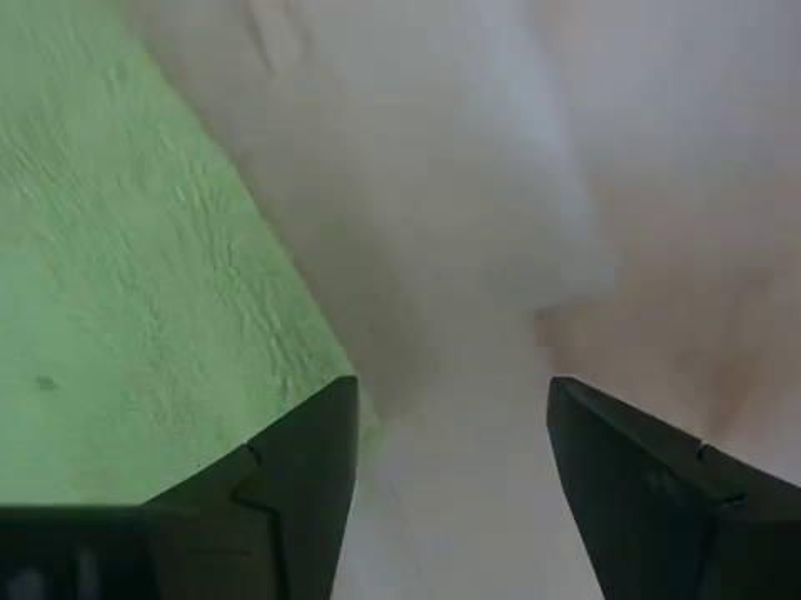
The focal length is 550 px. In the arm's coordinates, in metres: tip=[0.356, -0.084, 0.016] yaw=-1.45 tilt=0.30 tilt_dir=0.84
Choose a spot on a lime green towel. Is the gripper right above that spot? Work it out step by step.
Lime green towel: at (97, 332)
Spot straight below the gripper: (466, 364)
Gap right in the picture ≈ -0.104 m
Gap up in the picture ≈ 0.005 m
Picture right, in the arm's axes = (cos(yaw), sin(yaw)) = (cos(-1.45), sin(-1.45)) = (0.121, -0.993)
Picture up, in the arm's axes = (-sin(yaw), cos(yaw)) = (0.993, 0.121)
Move = gap right × picture right + gap up × picture up = -0.104 × (0.121, -0.993) + 0.005 × (0.993, 0.121) = (-0.008, 0.104) m
New position = tip + move = (0.356, -0.084) + (-0.008, 0.104) = (0.348, 0.020) m
Length of the move = √((-0.008)² + 0.104²) = 0.104 m
Lined up (within 0.02 m)? 0.104 ≥ 0.02, so no
